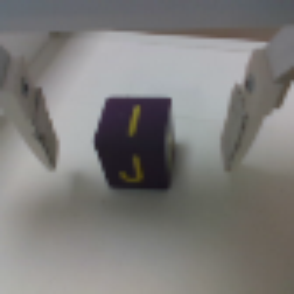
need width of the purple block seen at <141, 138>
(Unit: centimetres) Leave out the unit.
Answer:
3.3
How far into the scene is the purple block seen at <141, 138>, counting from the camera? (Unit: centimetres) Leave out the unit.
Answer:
15.6
